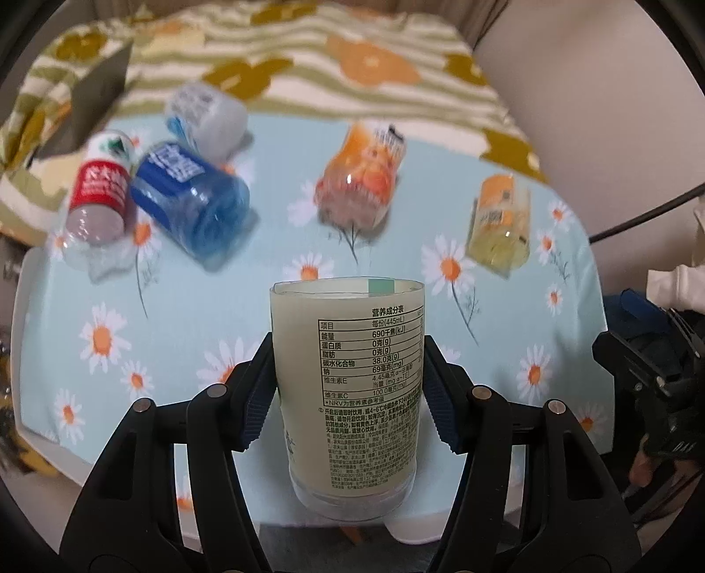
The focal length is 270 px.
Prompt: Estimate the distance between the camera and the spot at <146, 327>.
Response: 6.6 inches

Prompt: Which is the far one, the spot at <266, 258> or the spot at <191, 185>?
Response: The spot at <266, 258>

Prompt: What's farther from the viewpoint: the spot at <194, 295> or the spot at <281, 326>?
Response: The spot at <194, 295>

